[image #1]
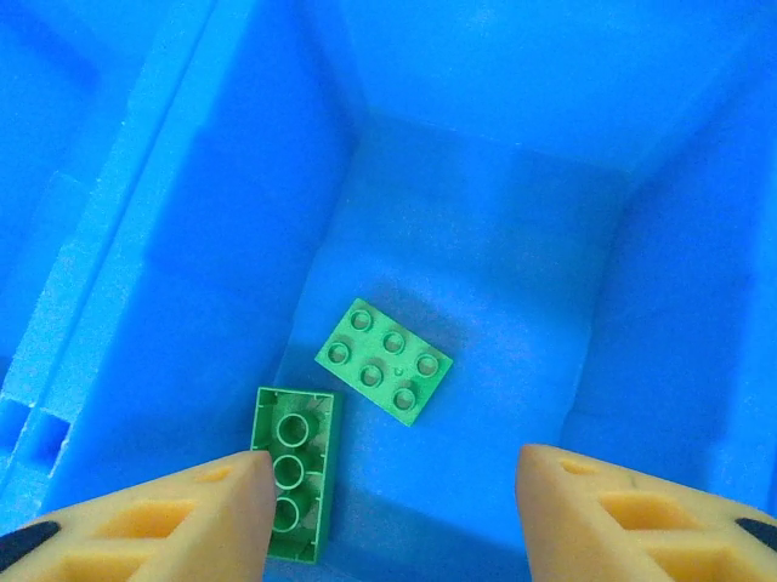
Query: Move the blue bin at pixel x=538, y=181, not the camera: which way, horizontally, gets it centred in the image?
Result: Left
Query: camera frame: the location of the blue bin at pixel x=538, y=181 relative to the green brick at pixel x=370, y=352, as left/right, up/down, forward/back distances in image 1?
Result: Right by 76 millimetres, up by 75 millimetres, forward by 27 millimetres
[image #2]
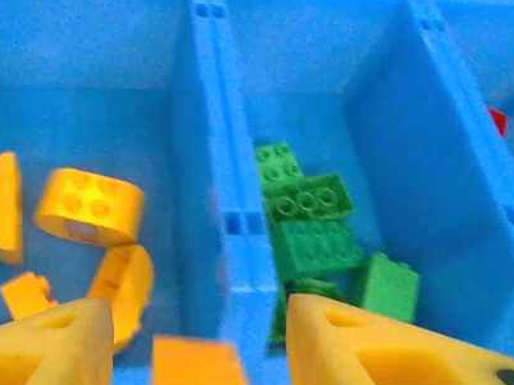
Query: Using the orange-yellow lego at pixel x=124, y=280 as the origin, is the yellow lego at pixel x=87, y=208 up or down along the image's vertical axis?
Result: Up
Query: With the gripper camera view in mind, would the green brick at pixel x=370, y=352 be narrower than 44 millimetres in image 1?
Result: Yes
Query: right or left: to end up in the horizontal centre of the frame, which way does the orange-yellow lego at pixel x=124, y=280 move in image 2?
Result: Right
